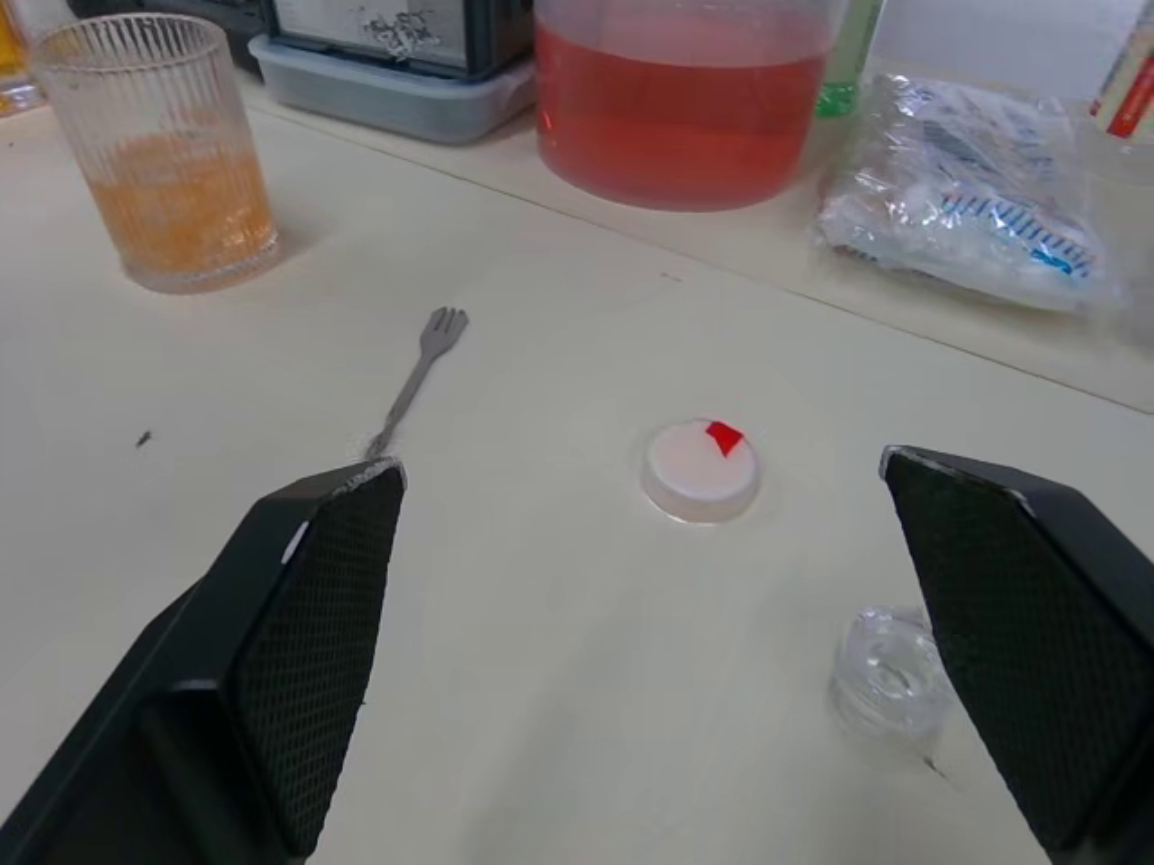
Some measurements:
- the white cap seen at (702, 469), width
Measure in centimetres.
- around 3.9 cm
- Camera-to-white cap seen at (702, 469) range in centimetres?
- around 22.9 cm
